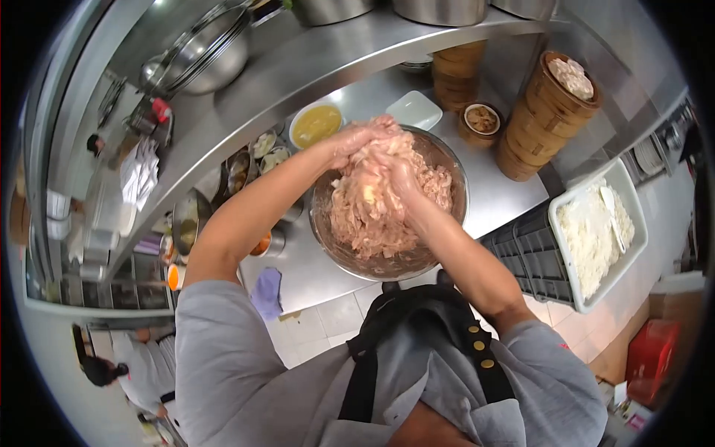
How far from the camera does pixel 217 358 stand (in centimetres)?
14.4

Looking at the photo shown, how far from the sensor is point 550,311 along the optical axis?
107.6 cm

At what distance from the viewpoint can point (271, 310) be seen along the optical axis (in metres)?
0.650

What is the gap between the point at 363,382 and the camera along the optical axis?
0.193m

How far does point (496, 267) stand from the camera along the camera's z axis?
296 mm

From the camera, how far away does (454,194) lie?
546 mm

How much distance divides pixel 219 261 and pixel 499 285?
0.381m

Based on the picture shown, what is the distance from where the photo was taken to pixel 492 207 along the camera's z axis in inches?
23.74

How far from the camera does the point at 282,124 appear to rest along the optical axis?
81.8 cm

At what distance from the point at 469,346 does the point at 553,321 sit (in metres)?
1.531

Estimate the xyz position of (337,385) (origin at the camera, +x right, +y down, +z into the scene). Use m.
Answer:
(-0.021, 0.164, 0.181)

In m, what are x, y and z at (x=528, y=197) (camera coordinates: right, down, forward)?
(0.508, -0.062, 0.555)

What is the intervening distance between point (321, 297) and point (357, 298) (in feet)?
2.928

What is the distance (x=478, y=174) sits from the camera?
622mm

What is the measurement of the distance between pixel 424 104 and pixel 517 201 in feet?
1.383

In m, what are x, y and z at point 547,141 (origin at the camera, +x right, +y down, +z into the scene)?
(0.401, -0.161, 0.348)

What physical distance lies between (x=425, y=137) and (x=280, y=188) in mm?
415

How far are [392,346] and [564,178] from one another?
65.6 cm
